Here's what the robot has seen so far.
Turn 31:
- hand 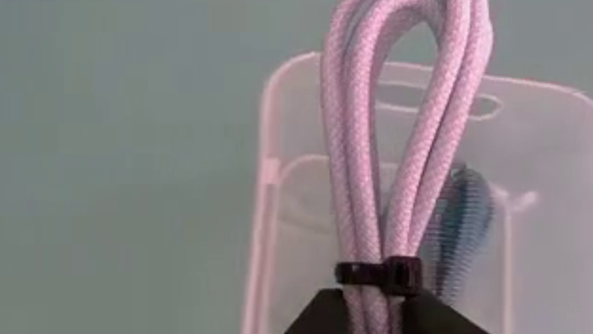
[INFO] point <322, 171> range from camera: 30.0 centimeters.
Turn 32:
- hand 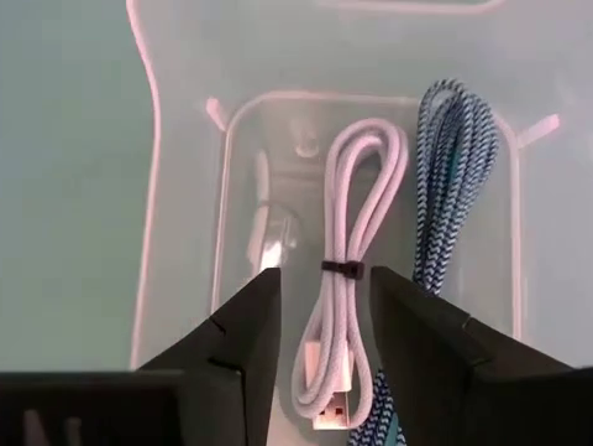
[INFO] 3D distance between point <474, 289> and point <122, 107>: 15.9 centimeters.
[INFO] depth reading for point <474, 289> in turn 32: 15.3 centimeters.
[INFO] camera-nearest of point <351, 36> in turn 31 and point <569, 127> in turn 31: Point <351, 36> in turn 31.
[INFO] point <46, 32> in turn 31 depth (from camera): 30.9 centimeters.
